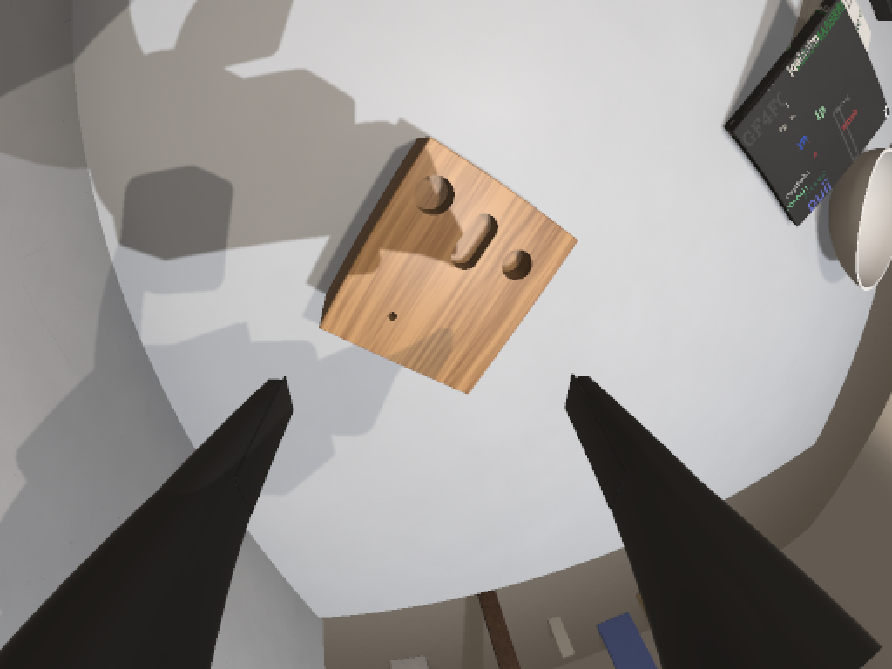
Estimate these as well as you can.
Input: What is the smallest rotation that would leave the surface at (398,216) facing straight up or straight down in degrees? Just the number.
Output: 0
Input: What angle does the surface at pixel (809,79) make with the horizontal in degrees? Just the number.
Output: 20
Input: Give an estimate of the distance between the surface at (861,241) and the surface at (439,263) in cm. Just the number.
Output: 46
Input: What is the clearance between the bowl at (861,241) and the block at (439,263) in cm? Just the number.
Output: 29
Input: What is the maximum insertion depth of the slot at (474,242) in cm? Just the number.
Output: 1
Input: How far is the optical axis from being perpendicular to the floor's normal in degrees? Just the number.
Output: 61
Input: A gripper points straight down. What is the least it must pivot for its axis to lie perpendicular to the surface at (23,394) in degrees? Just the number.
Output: 90
